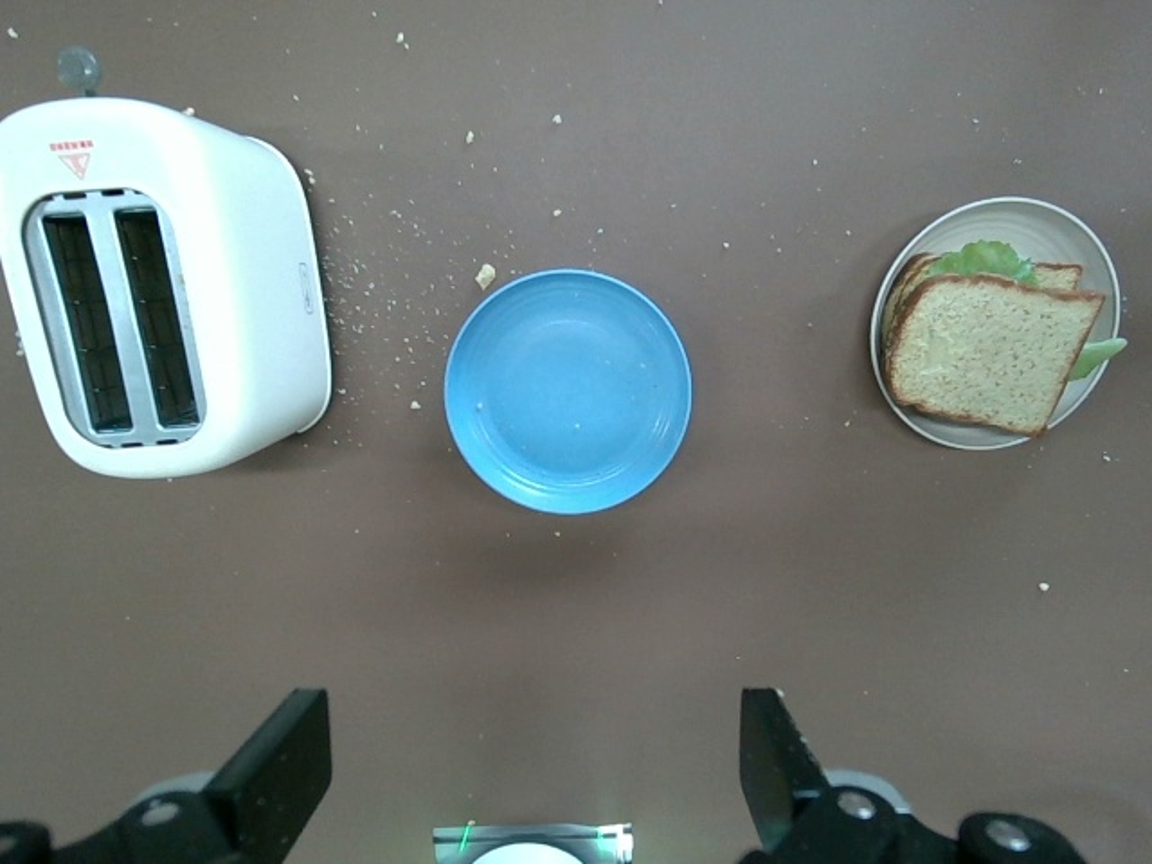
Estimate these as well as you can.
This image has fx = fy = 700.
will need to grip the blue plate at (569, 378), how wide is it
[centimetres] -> 19.7 centimetres
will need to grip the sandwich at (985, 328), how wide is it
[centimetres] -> 17.5 centimetres
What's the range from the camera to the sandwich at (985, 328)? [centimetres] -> 51.1 centimetres
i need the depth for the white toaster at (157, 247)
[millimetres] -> 416 millimetres
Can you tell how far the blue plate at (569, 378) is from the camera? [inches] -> 22.6 inches
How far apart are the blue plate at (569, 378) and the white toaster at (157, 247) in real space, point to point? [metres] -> 0.299 metres
